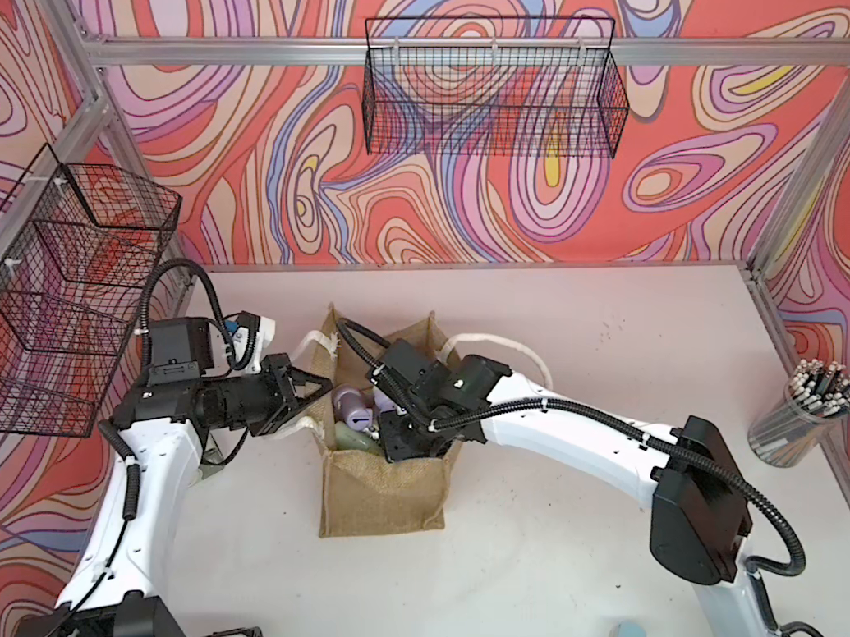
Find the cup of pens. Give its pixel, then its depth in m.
(817, 397), 0.823 m
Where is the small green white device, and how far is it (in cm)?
(203, 470), 92.2 cm
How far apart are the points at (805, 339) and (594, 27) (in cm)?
68.6
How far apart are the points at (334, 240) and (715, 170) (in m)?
0.736
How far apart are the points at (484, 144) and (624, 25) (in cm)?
28.8
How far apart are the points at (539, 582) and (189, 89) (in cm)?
92.9
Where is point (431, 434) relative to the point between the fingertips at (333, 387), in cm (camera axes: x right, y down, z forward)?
13.2, 3.3, -16.1
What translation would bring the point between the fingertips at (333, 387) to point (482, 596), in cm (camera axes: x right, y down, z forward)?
19.8, 29.8, 5.5
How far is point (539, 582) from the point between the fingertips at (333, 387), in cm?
40.5
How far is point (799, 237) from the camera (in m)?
1.144
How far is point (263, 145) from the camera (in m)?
1.052
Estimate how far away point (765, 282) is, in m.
1.264
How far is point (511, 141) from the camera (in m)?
1.060
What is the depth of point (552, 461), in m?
0.584
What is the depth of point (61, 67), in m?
0.881
